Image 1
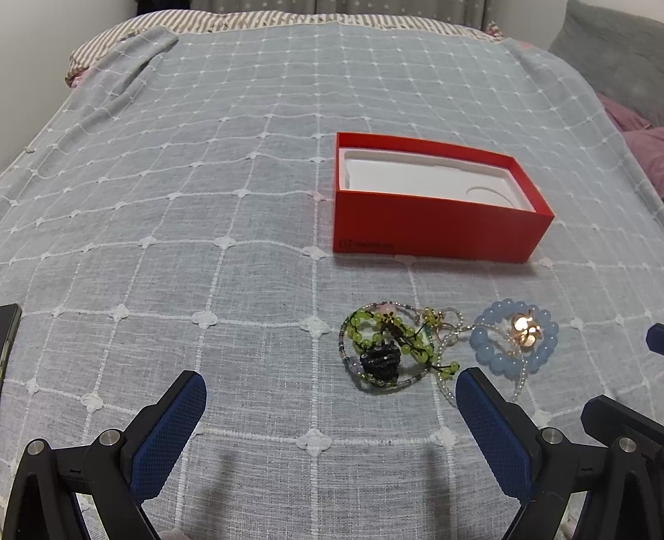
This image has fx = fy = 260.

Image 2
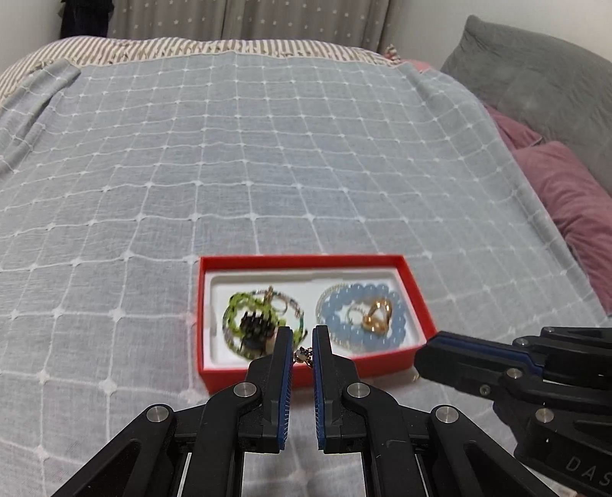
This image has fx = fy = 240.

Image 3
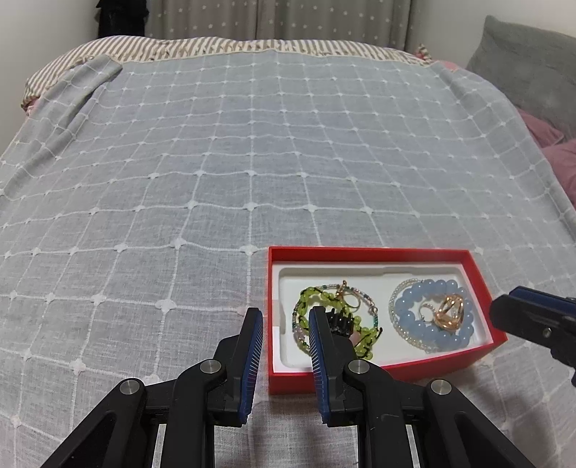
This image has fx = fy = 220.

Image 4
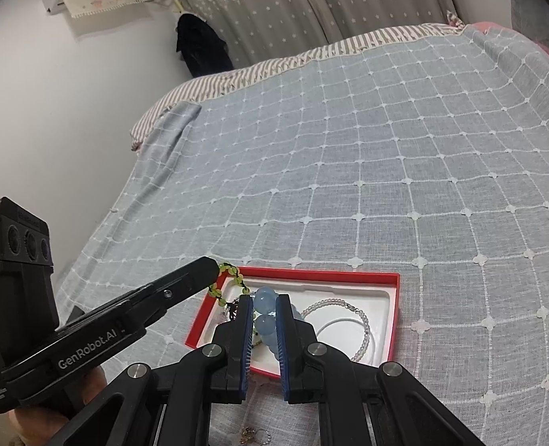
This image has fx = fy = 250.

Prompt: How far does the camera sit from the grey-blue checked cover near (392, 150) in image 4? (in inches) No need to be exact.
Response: Maybe 15 inches.

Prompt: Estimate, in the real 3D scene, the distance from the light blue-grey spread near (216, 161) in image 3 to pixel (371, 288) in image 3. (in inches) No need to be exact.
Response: Somewhere around 12 inches.

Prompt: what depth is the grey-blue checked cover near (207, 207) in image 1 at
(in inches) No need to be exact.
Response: Close to 10 inches.

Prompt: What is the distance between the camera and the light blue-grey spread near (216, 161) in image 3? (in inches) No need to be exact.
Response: About 15 inches from the camera.

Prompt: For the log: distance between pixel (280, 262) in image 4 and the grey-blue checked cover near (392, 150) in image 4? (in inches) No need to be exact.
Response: They're about 11 inches apart.

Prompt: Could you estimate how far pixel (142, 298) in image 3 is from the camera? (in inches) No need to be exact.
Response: Approximately 8 inches.

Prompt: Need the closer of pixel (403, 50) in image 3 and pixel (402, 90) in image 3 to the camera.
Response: Pixel (402, 90) in image 3, it seems.

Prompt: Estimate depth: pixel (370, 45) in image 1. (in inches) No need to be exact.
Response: Depth: 24 inches.

